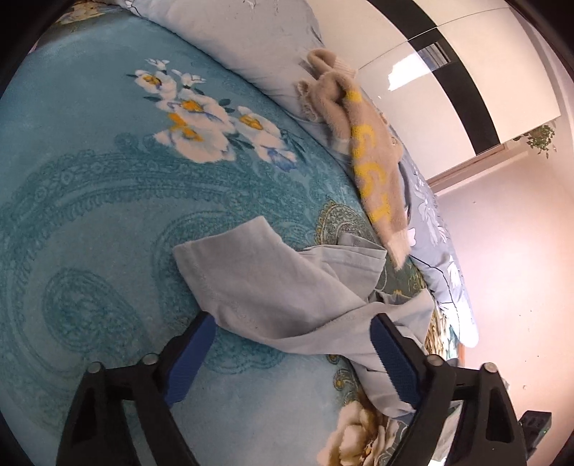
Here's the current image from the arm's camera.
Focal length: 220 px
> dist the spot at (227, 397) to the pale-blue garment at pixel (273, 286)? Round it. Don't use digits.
Eight centimetres
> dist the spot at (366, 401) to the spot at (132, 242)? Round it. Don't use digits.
Twenty-five centimetres
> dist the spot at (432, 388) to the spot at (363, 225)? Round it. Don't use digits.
Twenty-eight centimetres
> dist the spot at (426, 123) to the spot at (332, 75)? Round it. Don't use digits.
One hundred fifty-three centimetres
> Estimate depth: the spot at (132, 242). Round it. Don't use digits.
Ten centimetres
